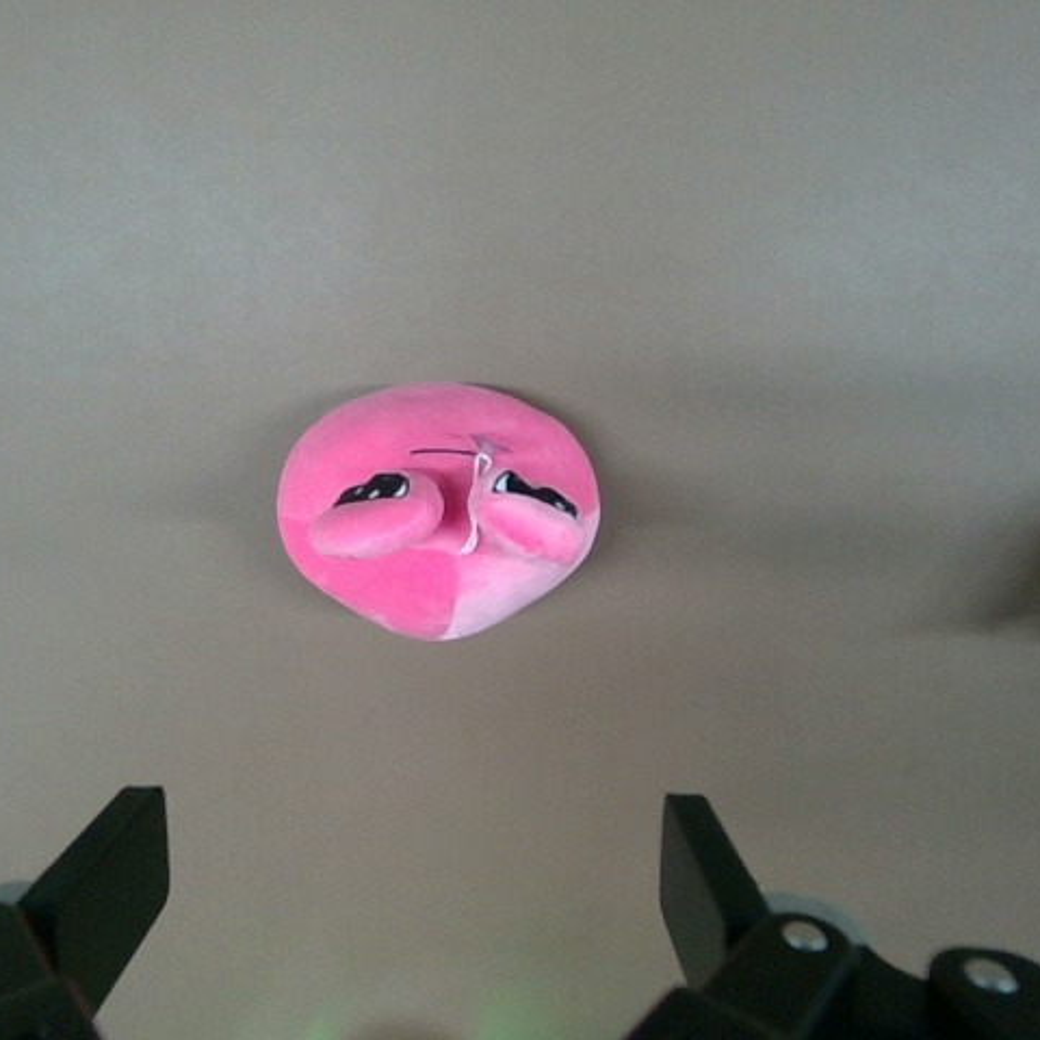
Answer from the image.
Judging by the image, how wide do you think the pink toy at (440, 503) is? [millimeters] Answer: 183 millimeters.
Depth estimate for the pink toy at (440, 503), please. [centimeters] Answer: 41.1 centimeters.
